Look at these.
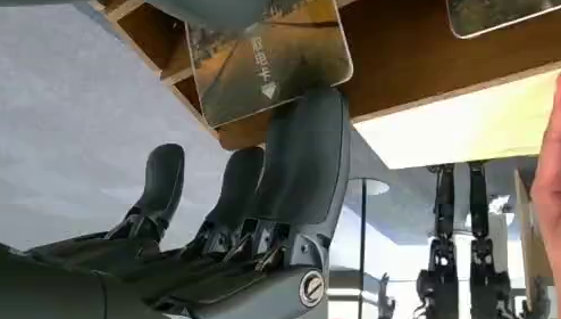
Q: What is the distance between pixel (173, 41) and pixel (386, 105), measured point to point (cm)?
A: roughly 8.0 cm
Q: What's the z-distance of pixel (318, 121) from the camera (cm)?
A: roughly 11.9 cm
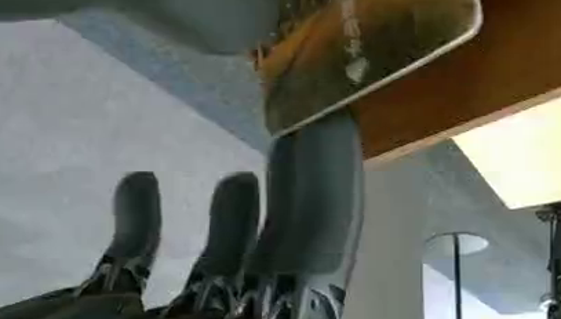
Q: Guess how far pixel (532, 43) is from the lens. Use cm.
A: roughly 12.0 cm
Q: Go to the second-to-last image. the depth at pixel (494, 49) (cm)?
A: roughly 11.6 cm
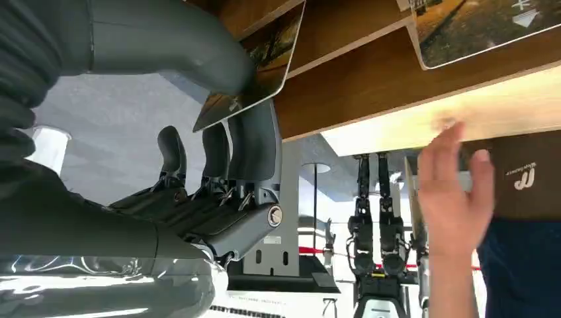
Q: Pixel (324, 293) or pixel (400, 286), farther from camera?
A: pixel (400, 286)
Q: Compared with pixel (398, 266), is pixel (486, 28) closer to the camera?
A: yes
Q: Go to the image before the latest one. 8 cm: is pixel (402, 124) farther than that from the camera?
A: yes
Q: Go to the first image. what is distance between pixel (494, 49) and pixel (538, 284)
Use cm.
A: roughly 220.9 cm
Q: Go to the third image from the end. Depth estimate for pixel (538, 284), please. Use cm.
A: roughly 198.2 cm
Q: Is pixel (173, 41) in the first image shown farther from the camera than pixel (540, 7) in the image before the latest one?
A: yes
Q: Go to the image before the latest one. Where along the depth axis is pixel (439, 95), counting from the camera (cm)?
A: roughly 13.4 cm
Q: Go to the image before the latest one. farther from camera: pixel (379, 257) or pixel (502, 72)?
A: pixel (379, 257)
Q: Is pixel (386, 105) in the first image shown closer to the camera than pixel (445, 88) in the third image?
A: no
